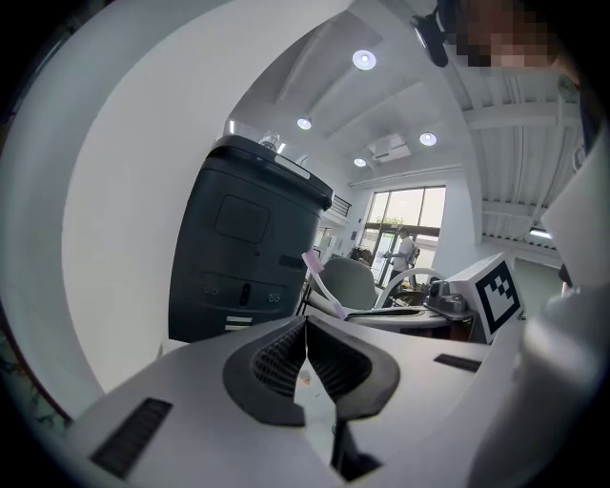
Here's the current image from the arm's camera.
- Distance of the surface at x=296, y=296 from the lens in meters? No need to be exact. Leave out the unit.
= 0.6
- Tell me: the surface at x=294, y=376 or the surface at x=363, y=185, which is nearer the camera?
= surface at x=294, y=376
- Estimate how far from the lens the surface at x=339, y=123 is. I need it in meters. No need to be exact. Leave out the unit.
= 4.1
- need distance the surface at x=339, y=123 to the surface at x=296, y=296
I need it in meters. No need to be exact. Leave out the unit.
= 5.8
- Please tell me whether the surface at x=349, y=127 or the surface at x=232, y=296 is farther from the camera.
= surface at x=349, y=127
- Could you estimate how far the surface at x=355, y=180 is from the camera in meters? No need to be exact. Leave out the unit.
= 6.3
